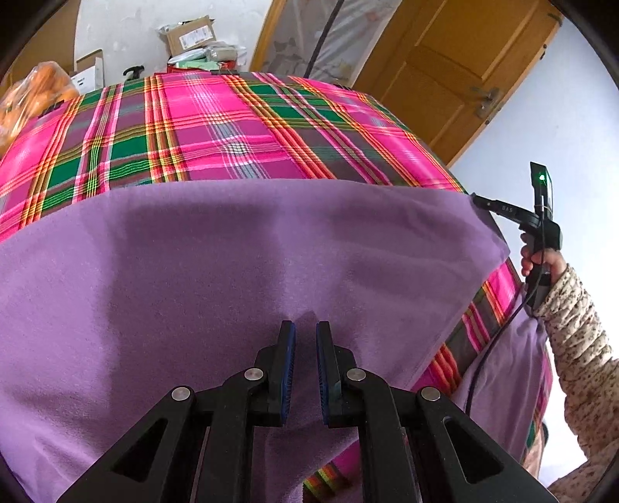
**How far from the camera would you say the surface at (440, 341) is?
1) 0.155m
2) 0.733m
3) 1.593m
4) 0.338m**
1)

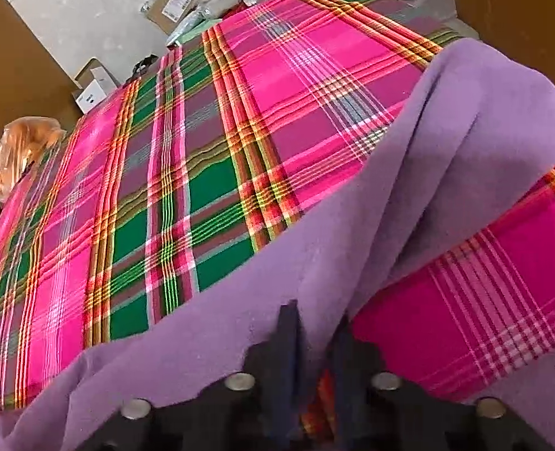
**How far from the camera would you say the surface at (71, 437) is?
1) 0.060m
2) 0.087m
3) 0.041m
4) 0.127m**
4)

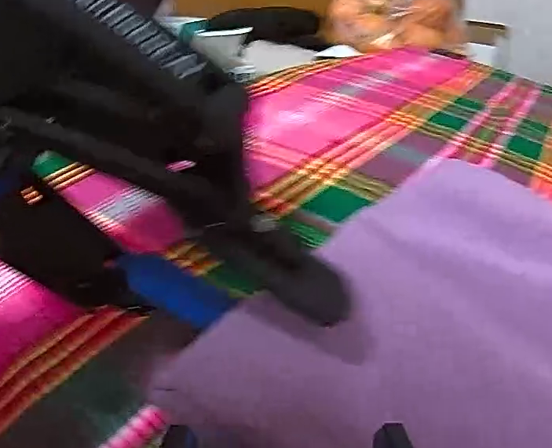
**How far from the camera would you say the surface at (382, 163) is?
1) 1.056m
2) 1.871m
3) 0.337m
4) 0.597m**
3)

